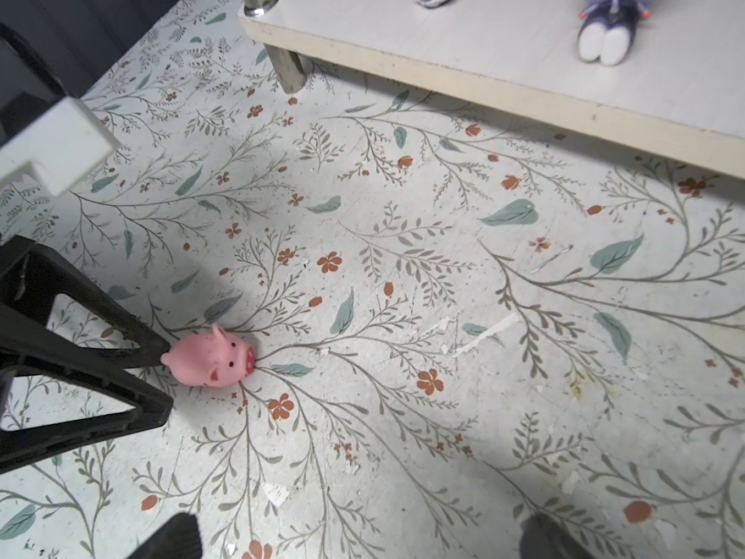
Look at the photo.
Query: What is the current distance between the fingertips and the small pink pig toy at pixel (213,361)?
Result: I estimate 0.152 metres.
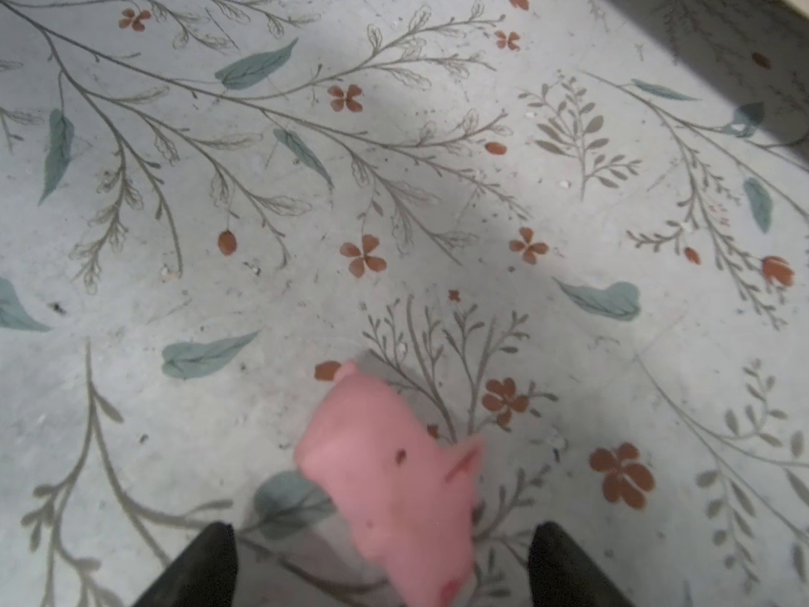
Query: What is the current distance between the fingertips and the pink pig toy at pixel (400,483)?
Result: I estimate 0.022 metres.
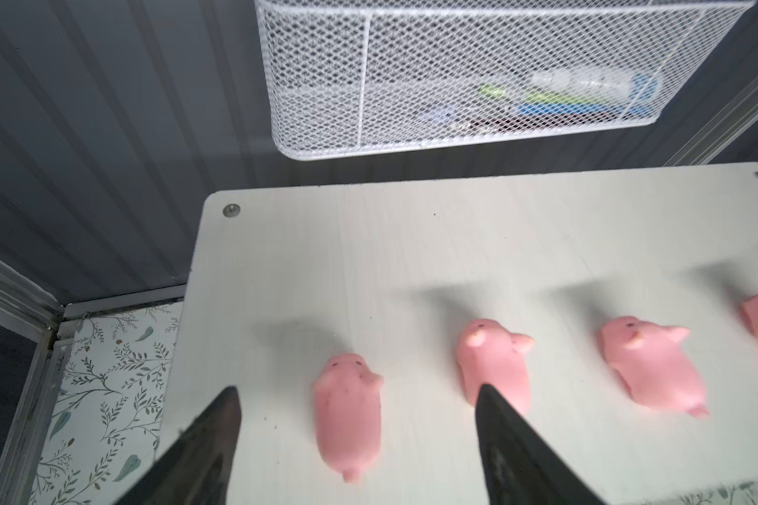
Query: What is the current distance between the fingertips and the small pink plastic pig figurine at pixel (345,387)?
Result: I estimate 0.054 metres.
